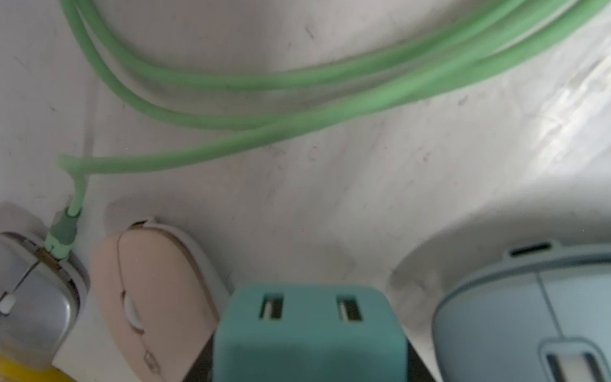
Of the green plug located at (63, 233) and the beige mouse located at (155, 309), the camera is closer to the beige mouse.
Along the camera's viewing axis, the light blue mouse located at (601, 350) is 7 cm out.
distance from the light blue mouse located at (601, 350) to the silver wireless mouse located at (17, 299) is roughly 21 cm
